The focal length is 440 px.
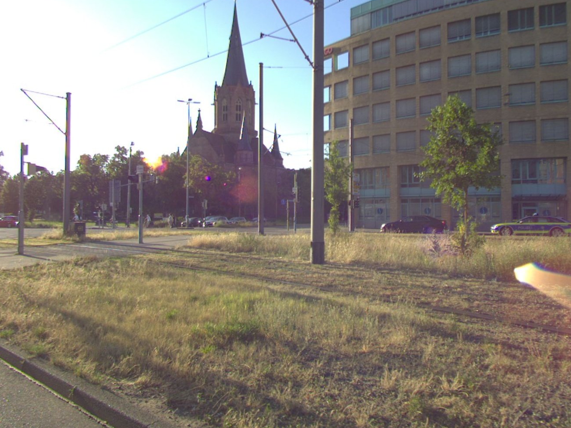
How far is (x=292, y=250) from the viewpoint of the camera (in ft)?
49.1

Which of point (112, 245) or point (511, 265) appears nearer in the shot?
point (511, 265)

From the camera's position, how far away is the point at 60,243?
20.6 metres

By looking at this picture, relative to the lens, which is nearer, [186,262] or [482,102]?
[186,262]

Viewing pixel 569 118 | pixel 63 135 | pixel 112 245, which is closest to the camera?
pixel 112 245

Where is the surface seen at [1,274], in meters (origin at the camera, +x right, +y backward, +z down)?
(-6.02, -9.34, 1.25)

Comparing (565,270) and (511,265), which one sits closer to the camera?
(565,270)

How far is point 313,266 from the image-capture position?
11.3 meters

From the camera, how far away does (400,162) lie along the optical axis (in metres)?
46.7

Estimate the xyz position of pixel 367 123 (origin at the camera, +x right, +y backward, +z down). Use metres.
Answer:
(9.35, -49.48, -10.04)

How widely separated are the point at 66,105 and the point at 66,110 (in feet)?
0.89

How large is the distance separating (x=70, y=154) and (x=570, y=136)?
40.9m

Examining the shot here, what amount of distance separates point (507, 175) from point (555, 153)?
32655mm

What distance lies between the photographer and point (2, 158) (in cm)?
7656

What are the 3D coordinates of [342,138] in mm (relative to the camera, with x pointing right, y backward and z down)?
(6843, -51677, -8794)

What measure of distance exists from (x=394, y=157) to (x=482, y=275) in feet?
128

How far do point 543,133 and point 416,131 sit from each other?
1165cm

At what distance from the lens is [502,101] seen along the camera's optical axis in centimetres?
4145

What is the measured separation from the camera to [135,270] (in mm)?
10064

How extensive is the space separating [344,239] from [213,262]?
6.32 m

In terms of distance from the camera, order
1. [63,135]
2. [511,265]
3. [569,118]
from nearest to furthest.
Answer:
[511,265] → [63,135] → [569,118]

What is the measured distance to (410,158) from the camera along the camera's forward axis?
45893 millimetres

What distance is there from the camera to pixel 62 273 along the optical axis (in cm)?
964
